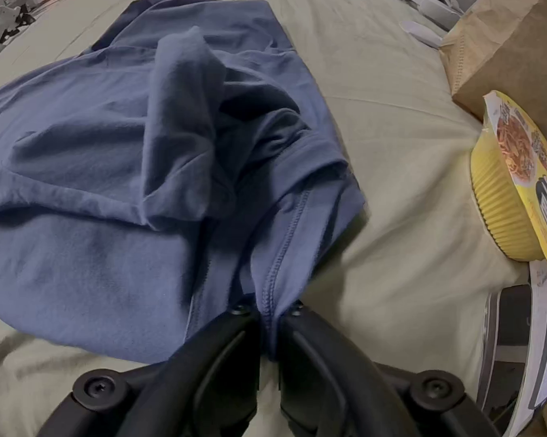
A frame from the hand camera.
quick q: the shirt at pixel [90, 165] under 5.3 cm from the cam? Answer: no
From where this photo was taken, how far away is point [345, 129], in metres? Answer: ~0.152 m
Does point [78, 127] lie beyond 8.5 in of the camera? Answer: no
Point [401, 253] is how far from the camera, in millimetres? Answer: ~126 mm
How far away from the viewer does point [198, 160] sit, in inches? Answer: ~3.7 in
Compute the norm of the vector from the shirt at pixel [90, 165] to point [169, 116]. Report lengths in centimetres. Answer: ~8.6 cm
